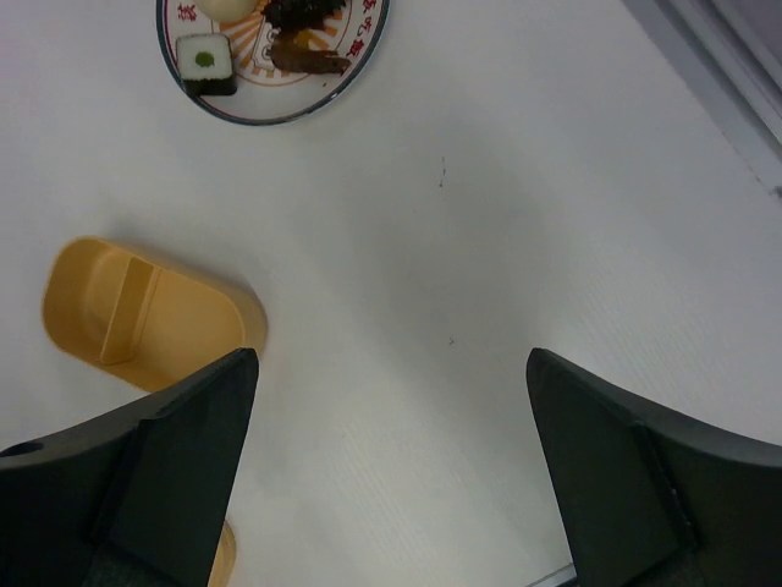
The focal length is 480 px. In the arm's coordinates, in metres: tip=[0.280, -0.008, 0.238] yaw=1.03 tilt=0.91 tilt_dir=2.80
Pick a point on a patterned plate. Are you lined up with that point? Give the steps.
Patterned plate: pixel (354, 55)
Spot straight below the gripper: (465, 328)
Gap right in the picture ≈ -0.079 m
Gap up in the picture ≈ 0.210 m
Picture right, in the arm's axes = (cos(yaw), sin(yaw)) = (cos(1.03), sin(1.03)) = (0.515, 0.857)
Picture up, in the arm's axes = (-sin(yaw), cos(yaw)) = (-0.857, 0.515)
Move = gap right × picture right + gap up × picture up = -0.079 × (0.515, 0.857) + 0.210 × (-0.857, 0.515) = (-0.221, 0.040) m
Target = tip + move = (0.280, -0.008) + (-0.221, 0.040) = (0.059, 0.032) m
Length of the move = √((-0.221)² + 0.040²) = 0.225 m
Lined up (within 0.02 m)? 0.225 ≥ 0.02, so no
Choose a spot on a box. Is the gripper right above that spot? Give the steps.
Box: pixel (135, 312)
Spot straight below the gripper: (465, 328)
Gap right in the picture ≈ -0.287 m
Gap up in the picture ≈ 0.013 m
Picture right, in the arm's axes = (cos(yaw), sin(yaw)) = (cos(1.03), sin(1.03)) = (0.515, 0.857)
Picture up, in the arm's axes = (-sin(yaw), cos(yaw)) = (-0.857, 0.515)
Move = gap right × picture right + gap up × picture up = -0.287 × (0.515, 0.857) + 0.013 × (-0.857, 0.515) = (-0.159, -0.239) m
Target = tip + move = (0.280, -0.008) + (-0.159, -0.239) = (0.121, -0.247) m
Length of the move = √((-0.159)² + (-0.239)²) = 0.287 m
Lined up (within 0.02 m)? 0.287 ≥ 0.02, so no
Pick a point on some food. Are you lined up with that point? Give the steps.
Food: pixel (205, 59)
Spot straight below the gripper: (465, 328)
Gap right in the picture ≈ -0.195 m
Gap up in the picture ≈ 0.213 m
Picture right, in the arm's axes = (cos(yaw), sin(yaw)) = (cos(1.03), sin(1.03)) = (0.515, 0.857)
Picture up, in the arm's axes = (-sin(yaw), cos(yaw)) = (-0.857, 0.515)
Move = gap right × picture right + gap up × picture up = -0.195 × (0.515, 0.857) + 0.213 × (-0.857, 0.515) = (-0.283, -0.057) m
Target = tip + move = (0.280, -0.008) + (-0.283, -0.057) = (-0.003, -0.065) m
Length of the move = √((-0.283)² + (-0.057)²) = 0.289 m
Lined up (within 0.02 m)? 0.289 ≥ 0.02, so no
